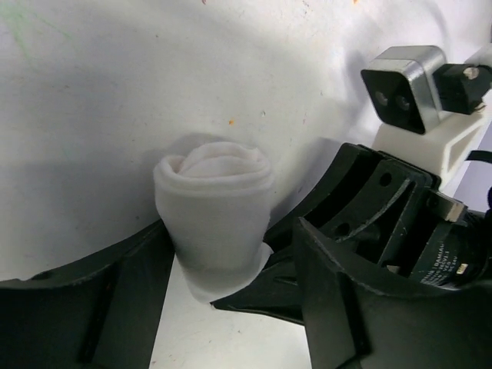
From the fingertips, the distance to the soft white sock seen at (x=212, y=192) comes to 0.03m.
